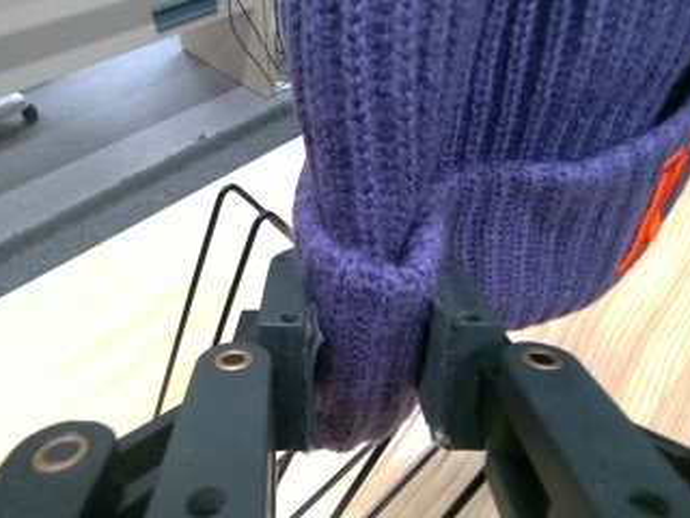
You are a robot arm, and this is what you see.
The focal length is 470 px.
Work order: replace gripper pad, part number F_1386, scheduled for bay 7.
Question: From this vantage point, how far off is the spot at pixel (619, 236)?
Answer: ~135 millimetres.

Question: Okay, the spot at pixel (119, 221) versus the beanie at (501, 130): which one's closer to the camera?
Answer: The beanie at (501, 130).

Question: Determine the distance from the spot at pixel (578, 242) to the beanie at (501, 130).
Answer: ~55 millimetres.

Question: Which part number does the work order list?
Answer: F_1386

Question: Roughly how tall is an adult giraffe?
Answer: About 4.3 to 5.5 metres.

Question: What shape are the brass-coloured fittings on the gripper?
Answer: They are round rings with a hole in the middle.

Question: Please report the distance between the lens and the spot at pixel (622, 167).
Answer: ~118 millimetres.

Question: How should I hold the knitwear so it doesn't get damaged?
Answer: Grip it gently, without snagging the yarn.

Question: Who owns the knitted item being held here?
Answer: The photo can't tell me that.

